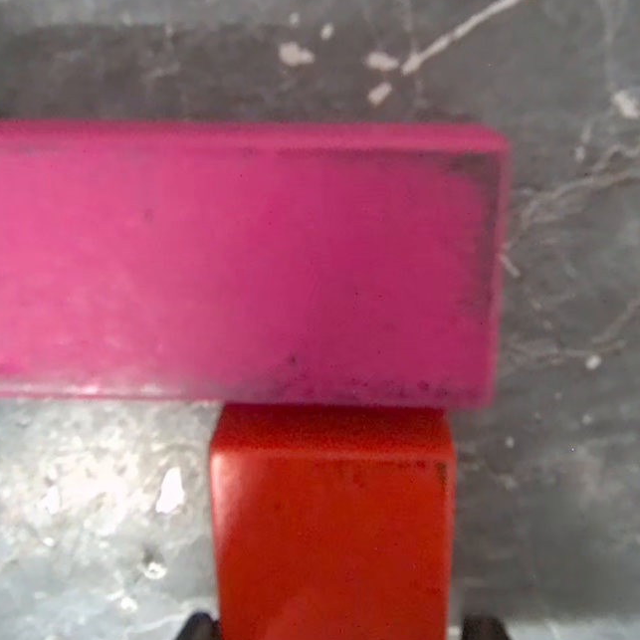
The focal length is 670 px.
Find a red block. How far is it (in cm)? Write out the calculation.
Position in the image: (328, 478)
Opposite edges: (221, 624), (445, 630)
Size in pixels = √((445 − 221)² + (630 − 624)²) = 224 px
Actual size ≈ 2.7 cm
Depth = focal length × actual size ÷ size in pixels = 670 × 2.7 ÷ 224 = 8.1 cm
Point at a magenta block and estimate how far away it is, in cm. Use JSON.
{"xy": [209, 263], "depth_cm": 7.2}
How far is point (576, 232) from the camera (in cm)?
8.6
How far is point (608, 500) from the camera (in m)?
0.10
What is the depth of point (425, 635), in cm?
8.0
